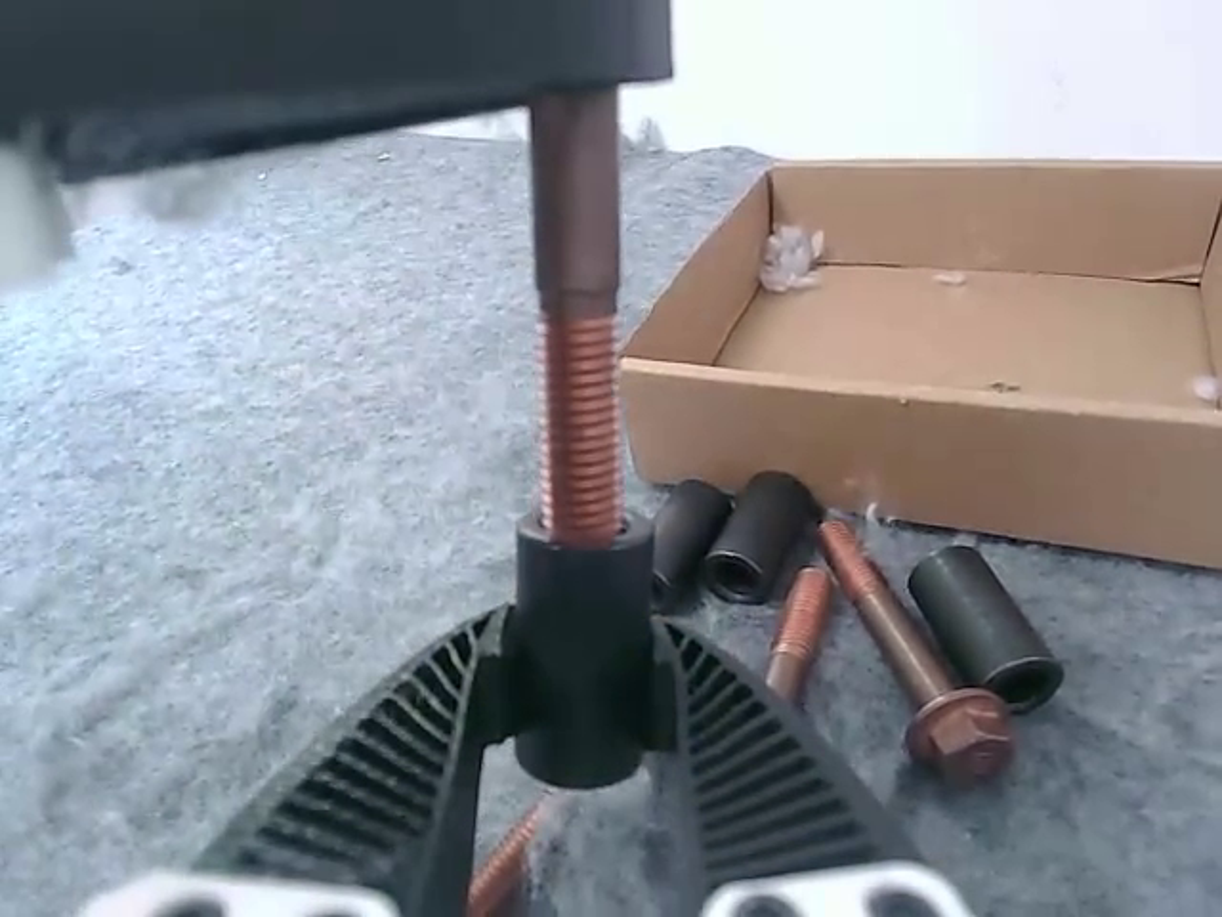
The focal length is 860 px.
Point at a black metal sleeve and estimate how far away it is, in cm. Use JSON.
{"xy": [982, 629], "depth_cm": 18.1}
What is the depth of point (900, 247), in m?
0.330
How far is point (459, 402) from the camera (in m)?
0.311
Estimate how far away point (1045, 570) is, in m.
0.208
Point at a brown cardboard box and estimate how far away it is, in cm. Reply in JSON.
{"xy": [1020, 402], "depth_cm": 18.8}
